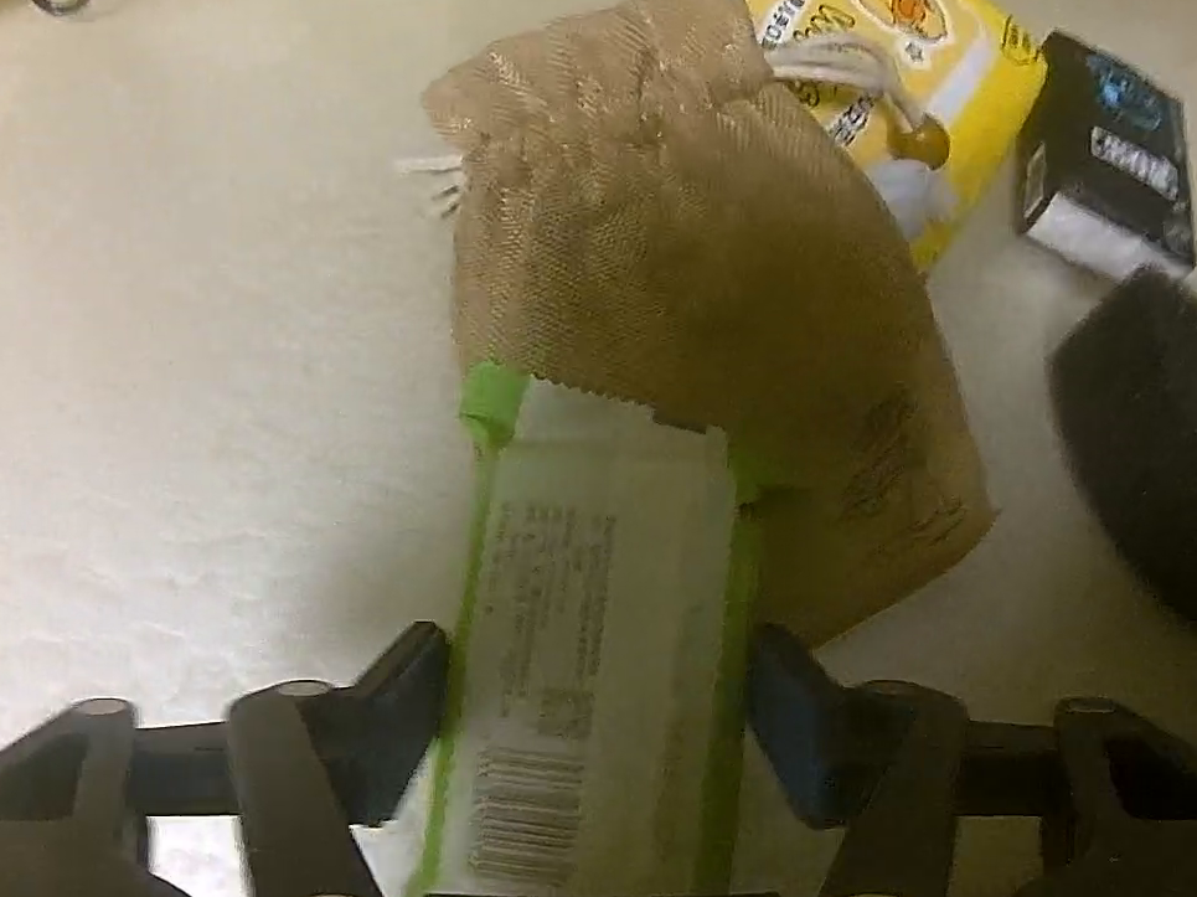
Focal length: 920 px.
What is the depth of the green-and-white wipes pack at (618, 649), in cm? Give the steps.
Real span ≈ 4.4 cm
Edge pixels: (456, 632), (740, 662)
Span in the image = sqrt((740 - 456)^2 + (662 - 632)^2) = 286 px
Depth = focal length * real span / span in the image = 920 * 4.4 / 286 = 14.2 cm
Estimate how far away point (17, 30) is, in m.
0.209
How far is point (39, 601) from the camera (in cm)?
15.9
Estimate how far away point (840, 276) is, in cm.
16.2
